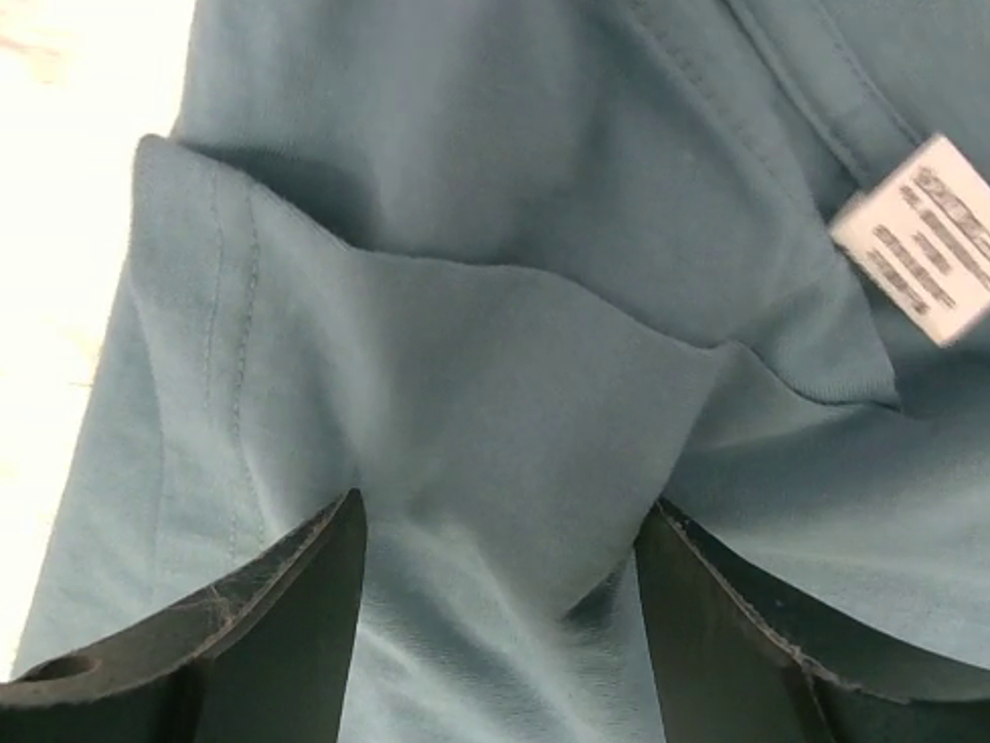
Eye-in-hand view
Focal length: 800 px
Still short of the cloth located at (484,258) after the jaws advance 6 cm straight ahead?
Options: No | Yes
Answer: No
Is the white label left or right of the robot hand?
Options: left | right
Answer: right
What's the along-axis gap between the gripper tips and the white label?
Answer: 1.8 cm
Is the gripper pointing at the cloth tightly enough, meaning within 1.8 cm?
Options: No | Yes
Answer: No
